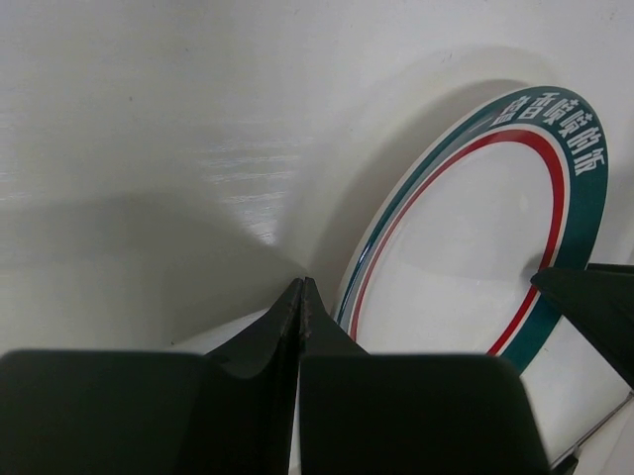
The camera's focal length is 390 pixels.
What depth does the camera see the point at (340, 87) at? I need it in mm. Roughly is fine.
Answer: 125
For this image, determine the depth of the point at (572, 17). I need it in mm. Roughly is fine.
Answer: 175
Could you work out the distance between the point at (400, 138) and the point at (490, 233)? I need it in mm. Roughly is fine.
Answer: 79
